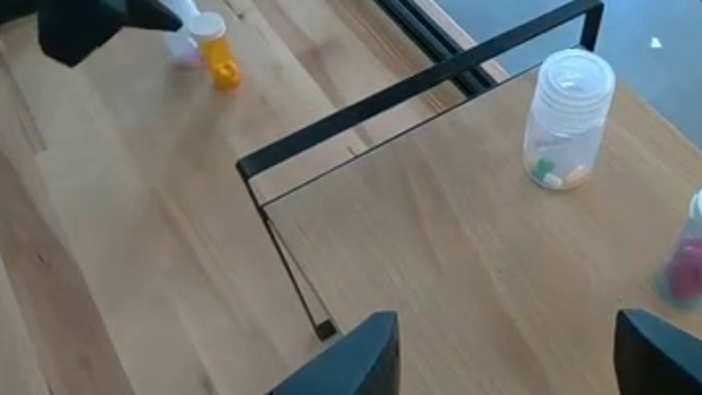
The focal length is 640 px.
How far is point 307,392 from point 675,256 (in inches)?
8.53

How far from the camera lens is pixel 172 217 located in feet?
1.634

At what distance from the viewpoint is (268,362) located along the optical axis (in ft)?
1.384

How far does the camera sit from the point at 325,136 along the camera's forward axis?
0.949ft

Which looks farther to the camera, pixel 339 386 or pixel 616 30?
pixel 616 30

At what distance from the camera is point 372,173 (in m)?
0.315

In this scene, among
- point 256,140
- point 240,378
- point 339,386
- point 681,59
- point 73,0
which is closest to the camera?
point 339,386

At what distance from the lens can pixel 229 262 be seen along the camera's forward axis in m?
0.469

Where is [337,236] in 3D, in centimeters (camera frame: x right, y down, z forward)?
(-0.5, 1.8, 29.6)

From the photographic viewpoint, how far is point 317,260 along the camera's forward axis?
0.291 meters

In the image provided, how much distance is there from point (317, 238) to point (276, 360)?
0.155m

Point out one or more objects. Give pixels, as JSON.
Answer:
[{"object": "clear bottle", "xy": [567, 118]}]

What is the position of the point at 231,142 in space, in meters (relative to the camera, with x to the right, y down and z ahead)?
(-0.093, -0.043, 0.533)

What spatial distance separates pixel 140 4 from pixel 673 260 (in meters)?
0.413

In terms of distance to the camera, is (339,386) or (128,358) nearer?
(339,386)

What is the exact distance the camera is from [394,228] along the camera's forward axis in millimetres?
296

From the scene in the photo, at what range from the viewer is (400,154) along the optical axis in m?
0.321
